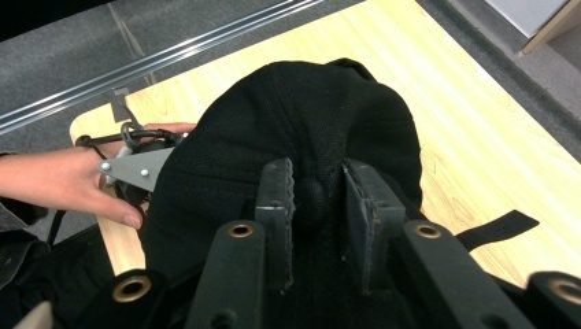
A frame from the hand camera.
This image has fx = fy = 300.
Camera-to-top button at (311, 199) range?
9.9 centimetres
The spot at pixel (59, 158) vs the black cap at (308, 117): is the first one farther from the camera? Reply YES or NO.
YES
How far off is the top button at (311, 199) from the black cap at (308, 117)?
3.4 centimetres
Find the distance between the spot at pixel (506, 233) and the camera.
36.6 centimetres
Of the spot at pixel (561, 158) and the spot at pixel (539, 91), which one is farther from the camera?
the spot at pixel (539, 91)
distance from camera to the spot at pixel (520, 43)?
126.4 centimetres
